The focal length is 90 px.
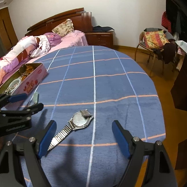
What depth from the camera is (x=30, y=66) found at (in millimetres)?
299

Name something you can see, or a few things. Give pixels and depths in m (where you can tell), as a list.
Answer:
- pink bed (76,40): 1.202 m
- box (31,85): 0.233 m
- dark cabinet (186,86)
- silver wristwatch (81,121): 0.154 m
- wooden floor (172,129)

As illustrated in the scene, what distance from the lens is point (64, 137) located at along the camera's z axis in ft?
0.450

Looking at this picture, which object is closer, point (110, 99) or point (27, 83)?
point (110, 99)

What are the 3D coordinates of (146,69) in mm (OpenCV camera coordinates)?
(899, -410, 1266)

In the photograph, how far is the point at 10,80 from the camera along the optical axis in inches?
9.77

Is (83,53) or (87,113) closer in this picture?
(87,113)

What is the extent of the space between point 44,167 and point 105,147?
0.113 metres

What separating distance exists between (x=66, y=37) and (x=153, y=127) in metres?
1.754

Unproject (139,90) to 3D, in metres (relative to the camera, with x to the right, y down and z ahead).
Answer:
(0.110, -0.008, 0.187)

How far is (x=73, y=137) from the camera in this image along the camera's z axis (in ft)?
0.450

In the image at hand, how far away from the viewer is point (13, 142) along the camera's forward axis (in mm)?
118

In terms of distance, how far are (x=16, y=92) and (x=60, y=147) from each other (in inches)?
7.96

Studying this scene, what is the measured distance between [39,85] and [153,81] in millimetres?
1357

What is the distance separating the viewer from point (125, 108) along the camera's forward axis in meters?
0.163

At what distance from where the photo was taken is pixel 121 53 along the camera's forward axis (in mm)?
323

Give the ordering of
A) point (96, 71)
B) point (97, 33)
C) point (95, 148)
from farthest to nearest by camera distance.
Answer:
point (97, 33), point (96, 71), point (95, 148)

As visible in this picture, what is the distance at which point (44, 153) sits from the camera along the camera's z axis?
0.189 feet
